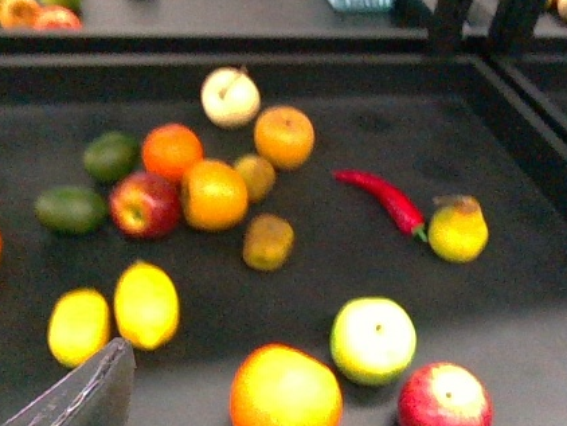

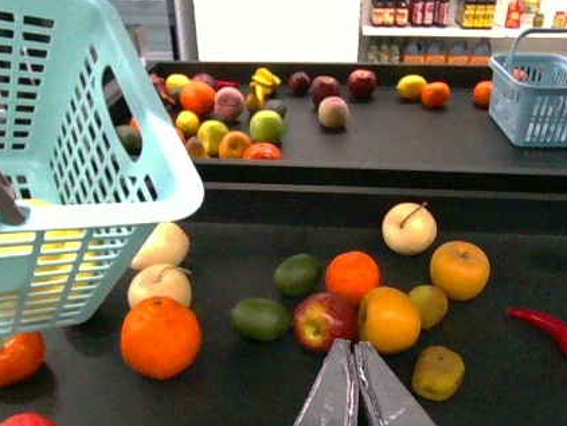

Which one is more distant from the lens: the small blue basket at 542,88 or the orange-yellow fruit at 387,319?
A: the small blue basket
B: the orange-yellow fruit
A
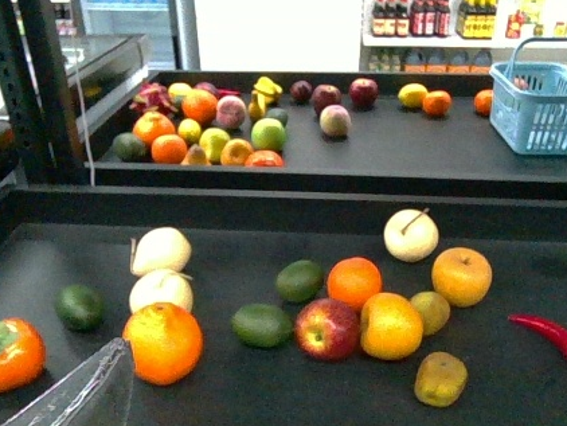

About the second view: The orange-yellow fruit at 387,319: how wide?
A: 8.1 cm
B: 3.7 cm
A
